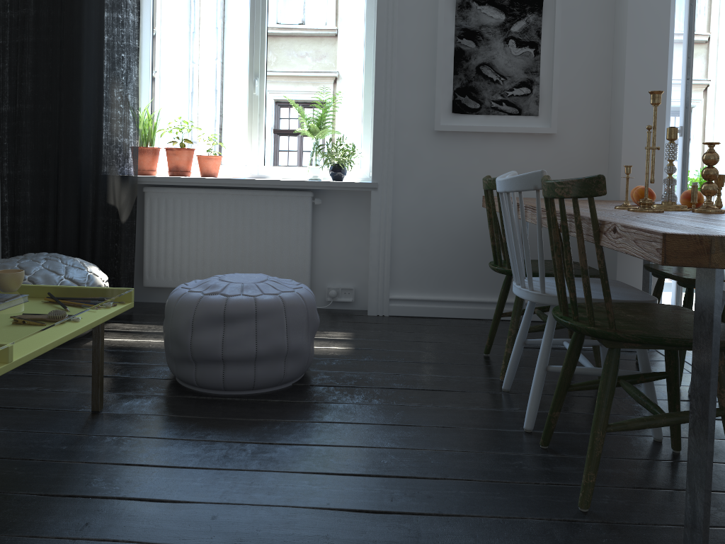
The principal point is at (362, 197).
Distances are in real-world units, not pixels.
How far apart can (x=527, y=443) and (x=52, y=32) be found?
3225mm

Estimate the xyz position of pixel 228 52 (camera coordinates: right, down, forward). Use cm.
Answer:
(-88, -95, 410)

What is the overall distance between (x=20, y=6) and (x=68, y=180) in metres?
1.01

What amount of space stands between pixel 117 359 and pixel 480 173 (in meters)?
2.12

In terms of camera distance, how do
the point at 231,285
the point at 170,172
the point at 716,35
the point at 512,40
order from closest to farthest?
the point at 231,285
the point at 512,40
the point at 170,172
the point at 716,35

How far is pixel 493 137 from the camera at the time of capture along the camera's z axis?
3.57 meters

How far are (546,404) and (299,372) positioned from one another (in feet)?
3.01

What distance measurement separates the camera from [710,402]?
127 centimetres

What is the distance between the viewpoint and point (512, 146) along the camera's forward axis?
11.7 feet

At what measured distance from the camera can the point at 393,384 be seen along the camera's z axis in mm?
2420

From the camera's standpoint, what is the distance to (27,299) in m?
7.96

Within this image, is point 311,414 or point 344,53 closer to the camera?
point 311,414

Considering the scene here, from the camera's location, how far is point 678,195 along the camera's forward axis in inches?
136

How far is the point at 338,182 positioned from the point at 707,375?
249 cm

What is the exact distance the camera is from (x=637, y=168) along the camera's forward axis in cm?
335

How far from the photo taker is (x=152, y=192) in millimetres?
3678

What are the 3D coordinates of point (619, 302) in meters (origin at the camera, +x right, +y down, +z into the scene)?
(0.81, 0.33, 1.96)

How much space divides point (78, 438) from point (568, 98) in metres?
2.93

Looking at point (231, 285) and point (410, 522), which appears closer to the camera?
point (410, 522)

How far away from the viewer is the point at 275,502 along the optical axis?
5.04ft

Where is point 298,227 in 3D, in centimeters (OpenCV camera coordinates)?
(-38, 17, 365)

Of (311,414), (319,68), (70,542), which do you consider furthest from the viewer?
(319,68)

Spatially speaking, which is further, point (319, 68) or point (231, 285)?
point (319, 68)
